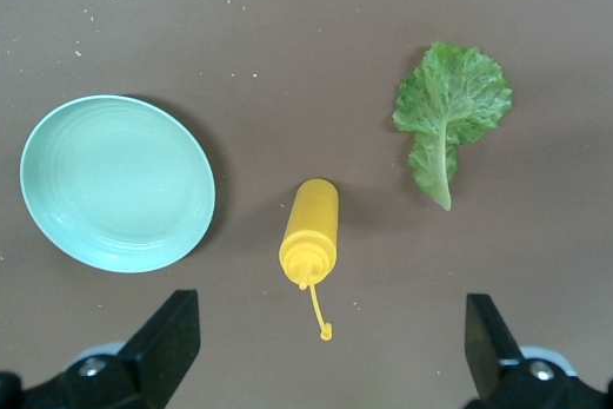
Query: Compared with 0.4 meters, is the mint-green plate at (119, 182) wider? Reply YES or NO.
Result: NO
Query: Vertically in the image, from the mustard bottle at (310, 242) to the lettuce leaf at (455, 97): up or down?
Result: Up
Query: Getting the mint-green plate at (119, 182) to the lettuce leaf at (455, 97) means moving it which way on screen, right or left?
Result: Right
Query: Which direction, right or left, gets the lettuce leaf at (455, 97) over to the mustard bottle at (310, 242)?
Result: Left
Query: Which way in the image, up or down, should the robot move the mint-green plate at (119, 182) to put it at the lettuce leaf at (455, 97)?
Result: Up
